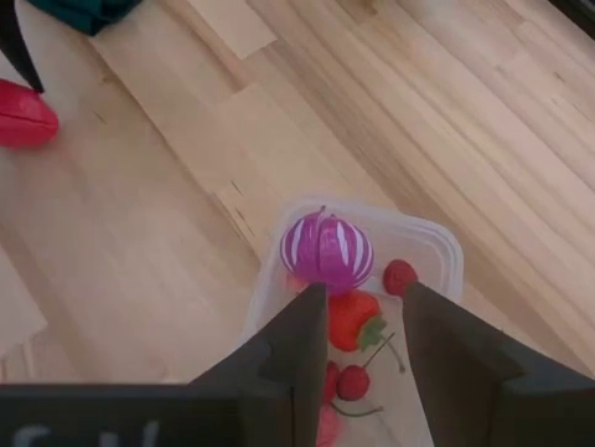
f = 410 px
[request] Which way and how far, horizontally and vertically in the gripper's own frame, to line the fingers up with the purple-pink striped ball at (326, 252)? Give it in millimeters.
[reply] Left by 14 millimeters / down by 37 millimeters.
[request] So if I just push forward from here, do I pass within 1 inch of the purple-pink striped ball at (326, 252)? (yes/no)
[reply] No.
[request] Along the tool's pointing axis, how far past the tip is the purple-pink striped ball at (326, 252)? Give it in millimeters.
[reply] 110 millimeters.
